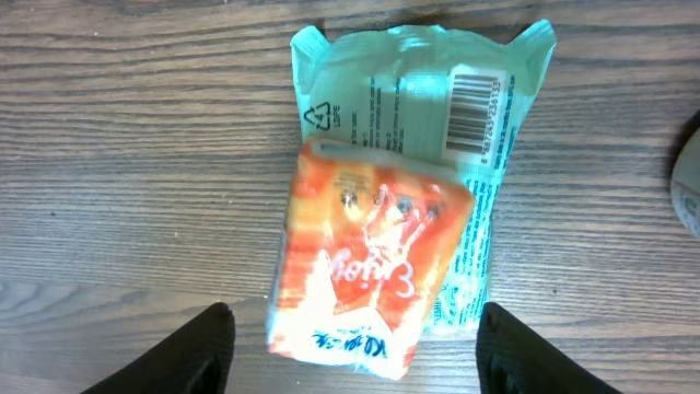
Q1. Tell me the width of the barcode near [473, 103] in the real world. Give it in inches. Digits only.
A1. 0.5

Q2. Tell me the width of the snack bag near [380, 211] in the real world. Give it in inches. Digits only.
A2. 1.9

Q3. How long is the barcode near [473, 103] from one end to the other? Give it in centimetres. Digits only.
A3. 2.4

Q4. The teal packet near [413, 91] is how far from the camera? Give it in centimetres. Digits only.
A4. 10.9

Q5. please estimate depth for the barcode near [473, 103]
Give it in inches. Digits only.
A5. 4.3

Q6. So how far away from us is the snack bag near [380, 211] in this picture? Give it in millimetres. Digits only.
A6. 99

